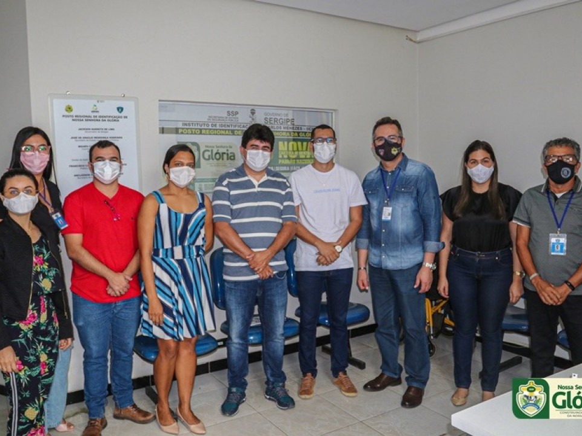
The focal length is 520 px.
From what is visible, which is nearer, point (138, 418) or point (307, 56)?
point (138, 418)

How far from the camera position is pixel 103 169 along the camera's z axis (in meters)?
2.79

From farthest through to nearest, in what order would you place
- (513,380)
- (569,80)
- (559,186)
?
1. (569,80)
2. (559,186)
3. (513,380)

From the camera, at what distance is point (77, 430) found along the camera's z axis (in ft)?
9.99

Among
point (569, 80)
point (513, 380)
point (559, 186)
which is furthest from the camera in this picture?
point (569, 80)

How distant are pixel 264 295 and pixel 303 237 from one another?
444 mm

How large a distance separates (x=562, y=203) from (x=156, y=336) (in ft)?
7.75

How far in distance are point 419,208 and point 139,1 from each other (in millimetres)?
2296

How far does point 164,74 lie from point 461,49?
257 centimetres

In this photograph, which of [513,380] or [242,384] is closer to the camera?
[513,380]

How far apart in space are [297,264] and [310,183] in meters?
0.54

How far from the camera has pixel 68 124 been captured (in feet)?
10.7

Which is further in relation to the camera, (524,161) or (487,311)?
(524,161)

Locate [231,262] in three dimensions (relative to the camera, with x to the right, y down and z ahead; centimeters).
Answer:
(-36, 27, 308)

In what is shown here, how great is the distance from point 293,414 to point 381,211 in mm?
1388

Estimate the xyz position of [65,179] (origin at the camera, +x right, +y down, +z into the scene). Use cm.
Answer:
(-143, -24, 329)

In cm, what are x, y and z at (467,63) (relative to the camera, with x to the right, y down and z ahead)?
(153, -134, 445)

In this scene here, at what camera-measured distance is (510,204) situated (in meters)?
3.07

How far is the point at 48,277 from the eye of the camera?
245 cm

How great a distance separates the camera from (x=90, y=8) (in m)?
3.28

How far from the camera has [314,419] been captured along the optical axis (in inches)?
123

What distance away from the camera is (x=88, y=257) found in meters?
2.73

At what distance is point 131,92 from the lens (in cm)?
348
